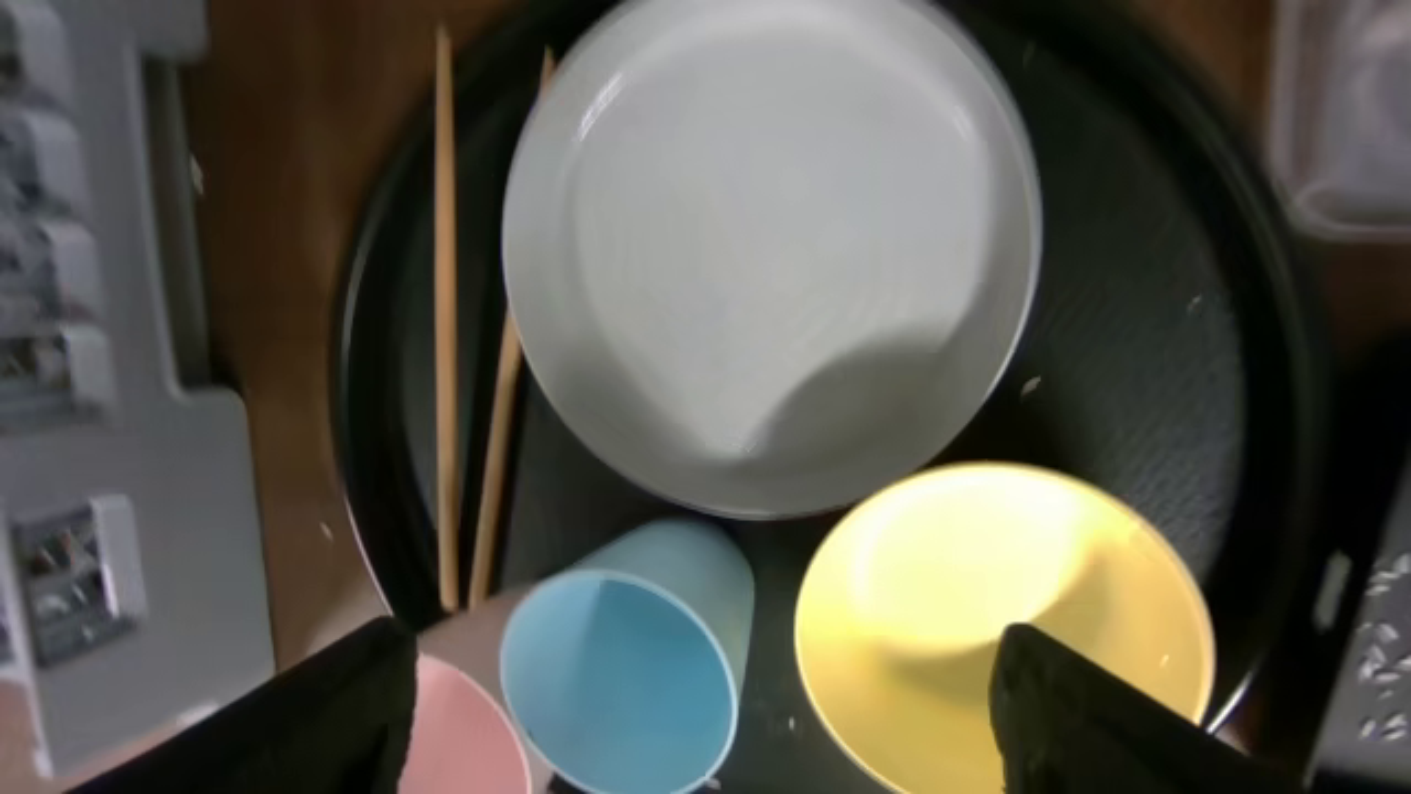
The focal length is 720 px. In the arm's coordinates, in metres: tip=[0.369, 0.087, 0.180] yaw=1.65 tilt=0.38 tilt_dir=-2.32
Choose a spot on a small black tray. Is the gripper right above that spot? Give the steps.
Small black tray: at (1158, 395)
Going straight down, the gripper lands at: (830, 417)
Gap right in the picture ≈ 0.108 m
Gap up in the picture ≈ 0.013 m
Picture right, in the arm's axes = (cos(yaw), sin(yaw)) = (cos(1.65), sin(1.65)) = (-0.079, 0.997)
Picture up, in the arm's axes = (-sin(yaw), cos(yaw)) = (-0.997, -0.079)
Move = gap right × picture right + gap up × picture up = 0.108 × (-0.079, 0.997) + 0.013 × (-0.997, -0.079) = (-0.021, 0.107) m
New position = tip + move = (0.369, 0.087) + (-0.021, 0.107) = (0.348, 0.194) m
Length of the move = √((-0.021)² + 0.107²) = 0.109 m
Lined up (within 0.02 m)? 0.109 ≥ 0.02, so no
